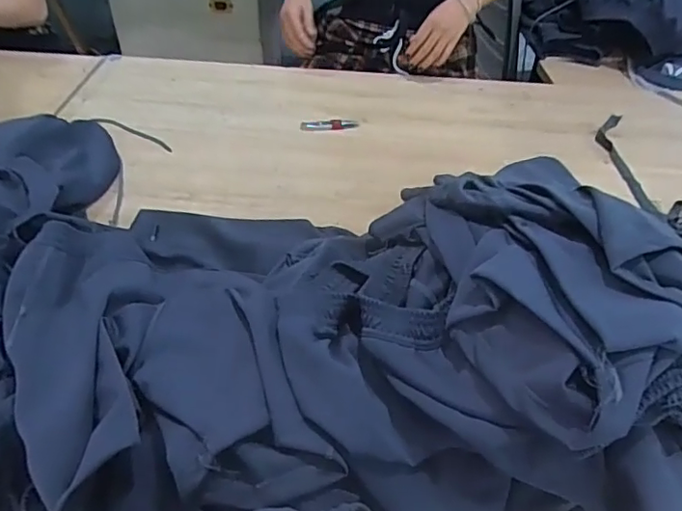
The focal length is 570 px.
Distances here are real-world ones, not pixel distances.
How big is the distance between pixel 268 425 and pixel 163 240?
1.207 ft

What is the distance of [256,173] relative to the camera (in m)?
0.890

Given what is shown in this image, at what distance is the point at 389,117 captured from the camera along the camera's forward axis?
3.326 feet

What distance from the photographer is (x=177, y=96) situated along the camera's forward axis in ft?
3.405

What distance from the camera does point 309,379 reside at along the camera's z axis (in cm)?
48.1

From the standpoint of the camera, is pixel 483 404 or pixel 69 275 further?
pixel 69 275

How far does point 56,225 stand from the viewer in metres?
0.648

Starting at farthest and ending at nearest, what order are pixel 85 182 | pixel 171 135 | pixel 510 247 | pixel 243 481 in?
pixel 171 135 → pixel 85 182 → pixel 510 247 → pixel 243 481

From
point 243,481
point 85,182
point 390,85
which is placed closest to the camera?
point 243,481

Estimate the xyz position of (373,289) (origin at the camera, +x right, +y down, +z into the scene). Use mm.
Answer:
(33, 34, 571)

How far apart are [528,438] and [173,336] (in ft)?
1.062

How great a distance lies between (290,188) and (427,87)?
0.410m

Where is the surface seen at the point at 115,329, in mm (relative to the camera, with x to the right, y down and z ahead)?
(-214, 70, 540)

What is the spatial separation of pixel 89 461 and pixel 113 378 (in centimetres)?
7.9

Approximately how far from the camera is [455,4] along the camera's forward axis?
1.053 meters

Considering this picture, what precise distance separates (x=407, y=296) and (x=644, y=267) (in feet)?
0.678

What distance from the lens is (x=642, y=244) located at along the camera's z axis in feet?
1.571

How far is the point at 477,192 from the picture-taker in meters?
0.573

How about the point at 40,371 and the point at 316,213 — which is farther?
the point at 316,213

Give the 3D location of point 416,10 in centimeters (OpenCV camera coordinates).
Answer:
(14.5, -47.3, 109.0)

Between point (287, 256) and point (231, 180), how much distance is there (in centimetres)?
26.4

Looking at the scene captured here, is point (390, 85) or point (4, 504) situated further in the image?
point (390, 85)

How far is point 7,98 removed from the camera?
1011 mm
